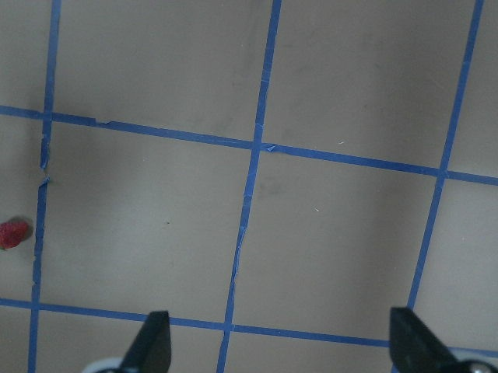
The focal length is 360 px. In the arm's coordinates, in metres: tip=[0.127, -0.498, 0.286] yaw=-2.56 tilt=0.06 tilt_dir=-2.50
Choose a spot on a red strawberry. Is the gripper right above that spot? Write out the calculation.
Red strawberry: at (12, 231)
Going straight down, the gripper lands at: (247, 211)
Offset right in the image: about -0.272 m
Offset up in the image: about -0.010 m
Image right, in the arm's axes = (cos(yaw), sin(yaw)) = (cos(-2.56), sin(-2.56)) = (-0.836, -0.549)
Image up, in the arm's axes = (-sin(yaw), cos(yaw)) = (0.549, -0.836)
Move = offset right * image right + offset up * image up = -0.272 * (-0.836, -0.549) + (-0.010) * (0.549, -0.836) = (0.222, 0.158) m
Goal = tip + move = (0.127, -0.498) + (0.222, 0.158) = (0.349, -0.340) m
Length of the move = sqrt(0.222^2 + 0.158^2) = 0.272 m
Lined up (within 0.02 m)? 0.272 >= 0.02, so no
